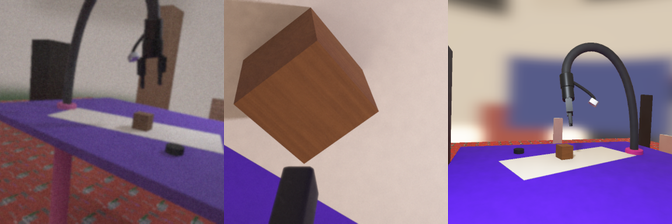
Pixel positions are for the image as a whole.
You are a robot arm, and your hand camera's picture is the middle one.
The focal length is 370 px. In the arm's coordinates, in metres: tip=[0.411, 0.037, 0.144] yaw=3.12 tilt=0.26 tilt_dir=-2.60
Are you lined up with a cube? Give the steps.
Cube: at (304, 88)
Going straight down, the gripper lands at: (350, 25)
Error right in the image ~ -0.035 m
Error up in the image ~ -0.013 m
Image right, in the arm's axes = (cos(yaw), sin(yaw)) = (cos(3.12), sin(3.12)) = (-1.000, 0.022)
Image up, in the arm's axes = (-sin(yaw), cos(yaw)) = (-0.022, -1.000)
Move = error right * image right + error up * image up = -0.035 * (-1.000, 0.022) + (-0.013) * (-0.022, -1.000) = (0.035, 0.012) m
New position = tip + move = (0.411, 0.037) + (0.035, 0.012) = (0.446, 0.049) m
Distance to move = sqrt(0.035**2 + 0.012**2) = 0.037 m
Lined up (within 0.02 m)? 0.037 >= 0.02, so no
